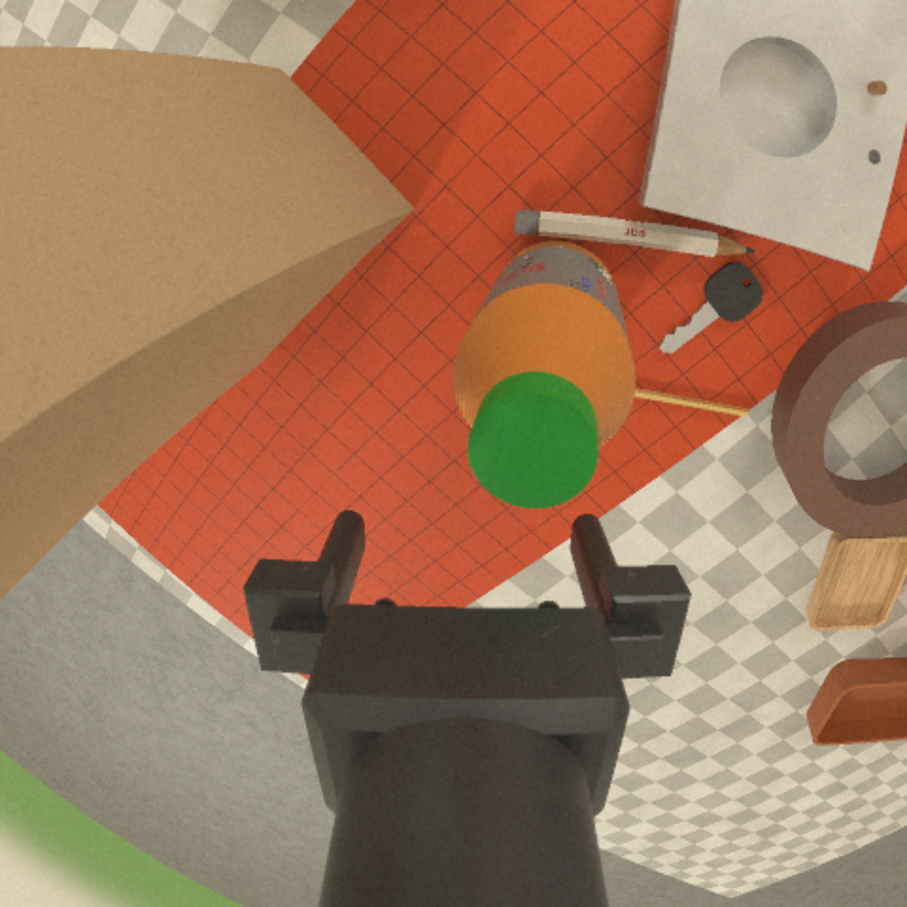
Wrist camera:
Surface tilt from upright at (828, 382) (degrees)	90°
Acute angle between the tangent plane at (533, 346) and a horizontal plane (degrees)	63°
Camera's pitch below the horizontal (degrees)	59°
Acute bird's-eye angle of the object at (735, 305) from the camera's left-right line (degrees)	46°
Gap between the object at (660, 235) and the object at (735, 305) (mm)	4mm
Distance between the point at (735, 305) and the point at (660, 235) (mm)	46mm
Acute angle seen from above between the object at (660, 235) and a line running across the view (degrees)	1°
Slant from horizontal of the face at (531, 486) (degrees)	0°
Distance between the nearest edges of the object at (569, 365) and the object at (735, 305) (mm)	23mm
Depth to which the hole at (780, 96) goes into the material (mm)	14mm
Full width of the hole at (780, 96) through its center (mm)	49mm
